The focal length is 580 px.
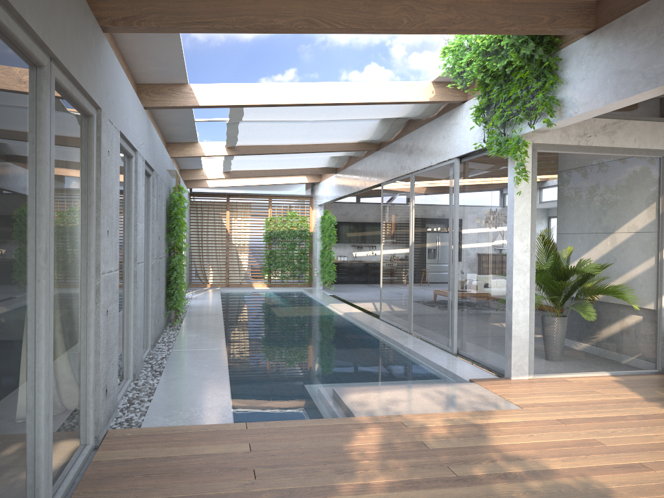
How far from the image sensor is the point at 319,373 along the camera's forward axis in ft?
23.0

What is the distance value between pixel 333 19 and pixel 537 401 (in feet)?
13.0

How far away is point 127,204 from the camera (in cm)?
599

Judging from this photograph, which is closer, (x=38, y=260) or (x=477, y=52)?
(x=38, y=260)

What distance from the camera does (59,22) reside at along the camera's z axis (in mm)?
3080

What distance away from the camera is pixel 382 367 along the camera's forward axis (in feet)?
24.1

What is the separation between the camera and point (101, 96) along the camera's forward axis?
421 centimetres

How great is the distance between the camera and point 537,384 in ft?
20.4

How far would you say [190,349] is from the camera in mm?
8065

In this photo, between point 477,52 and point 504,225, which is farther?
point 504,225

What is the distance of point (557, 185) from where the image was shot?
6.57 m

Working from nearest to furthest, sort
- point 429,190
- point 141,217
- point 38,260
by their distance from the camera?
1. point 38,260
2. point 141,217
3. point 429,190

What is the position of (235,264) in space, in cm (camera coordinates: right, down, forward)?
(-324, 51, 1919)

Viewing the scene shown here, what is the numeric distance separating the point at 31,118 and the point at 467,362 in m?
6.02

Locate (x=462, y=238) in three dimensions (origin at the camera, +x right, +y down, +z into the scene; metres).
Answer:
(1.80, -0.14, 7.98)

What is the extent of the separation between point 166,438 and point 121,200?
241 cm

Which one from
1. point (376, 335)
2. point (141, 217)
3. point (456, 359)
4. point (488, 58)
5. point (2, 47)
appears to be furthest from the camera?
point (376, 335)

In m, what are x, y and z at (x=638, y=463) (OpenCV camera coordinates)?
(2.13, 1.49, 3.99)

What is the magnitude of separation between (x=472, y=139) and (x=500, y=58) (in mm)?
1578

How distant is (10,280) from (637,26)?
186 inches

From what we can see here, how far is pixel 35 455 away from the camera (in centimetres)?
297

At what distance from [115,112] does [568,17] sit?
3.98m

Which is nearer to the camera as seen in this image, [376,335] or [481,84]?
[481,84]
